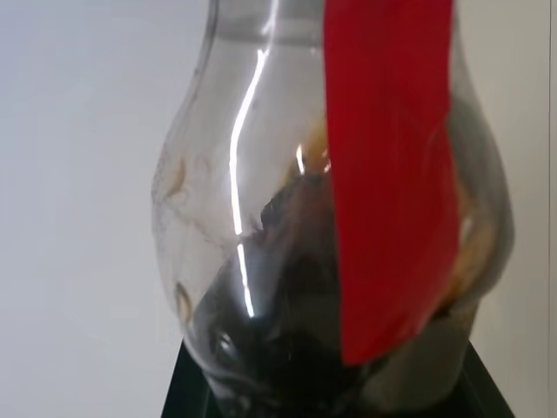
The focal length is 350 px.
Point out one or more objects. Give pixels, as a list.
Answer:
- drink [296,322]

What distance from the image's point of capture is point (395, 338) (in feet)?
0.217

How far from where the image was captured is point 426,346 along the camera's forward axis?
0.069 meters

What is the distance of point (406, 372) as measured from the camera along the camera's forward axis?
6.9cm

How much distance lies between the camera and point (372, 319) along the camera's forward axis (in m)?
0.073

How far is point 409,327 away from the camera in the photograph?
7.1 centimetres

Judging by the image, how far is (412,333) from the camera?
6.9 centimetres
